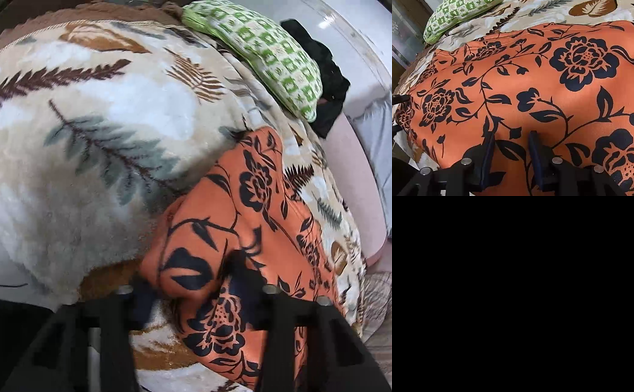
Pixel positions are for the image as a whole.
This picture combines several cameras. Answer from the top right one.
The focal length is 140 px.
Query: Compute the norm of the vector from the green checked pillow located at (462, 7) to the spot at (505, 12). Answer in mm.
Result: I'd say 218 mm.
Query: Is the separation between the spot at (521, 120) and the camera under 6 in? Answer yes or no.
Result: Yes.
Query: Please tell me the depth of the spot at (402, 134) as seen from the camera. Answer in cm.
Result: It's 25.9 cm away.
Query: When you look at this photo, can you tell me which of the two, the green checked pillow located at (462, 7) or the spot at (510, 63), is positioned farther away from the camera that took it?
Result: The green checked pillow located at (462, 7), I'd say.
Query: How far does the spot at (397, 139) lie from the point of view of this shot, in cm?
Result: Looks like 26.3 cm.
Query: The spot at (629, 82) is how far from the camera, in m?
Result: 0.094 m.
